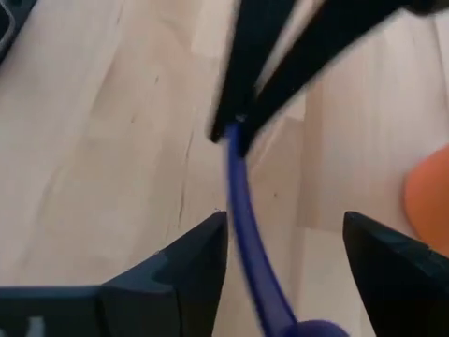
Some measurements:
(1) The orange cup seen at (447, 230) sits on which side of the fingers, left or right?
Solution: right
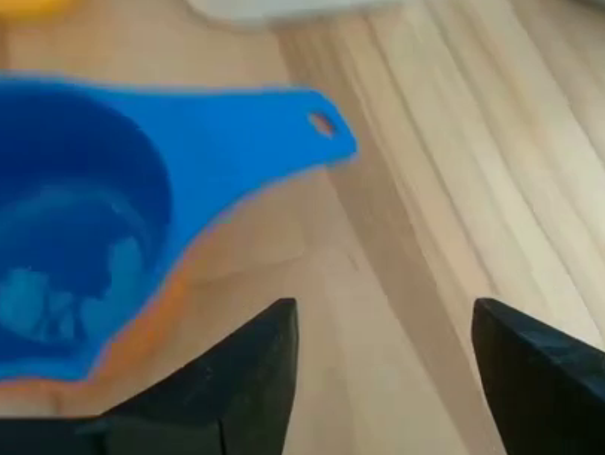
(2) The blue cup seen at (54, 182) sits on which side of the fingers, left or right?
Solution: left
